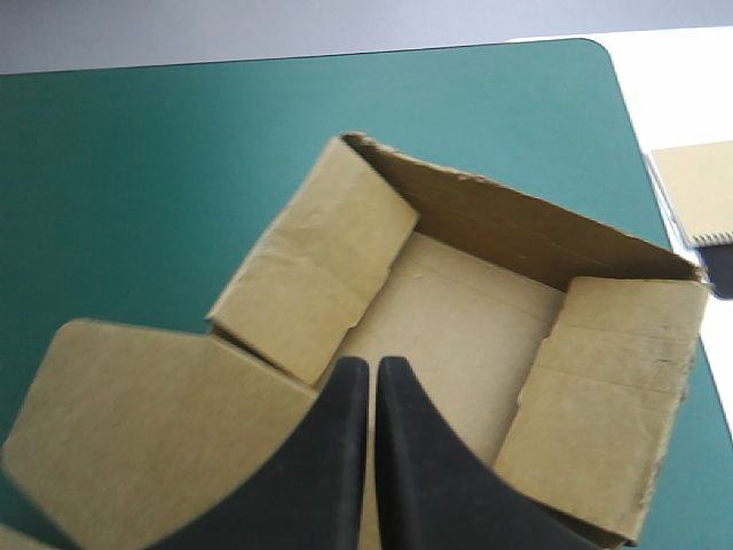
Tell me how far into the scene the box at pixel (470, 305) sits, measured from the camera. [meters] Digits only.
0.495
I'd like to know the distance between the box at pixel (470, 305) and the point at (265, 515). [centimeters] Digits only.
44.2
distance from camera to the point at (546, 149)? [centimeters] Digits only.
56.4
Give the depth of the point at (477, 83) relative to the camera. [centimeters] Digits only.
60.8
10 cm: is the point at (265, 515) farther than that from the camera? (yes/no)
no
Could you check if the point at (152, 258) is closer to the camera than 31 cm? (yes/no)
no
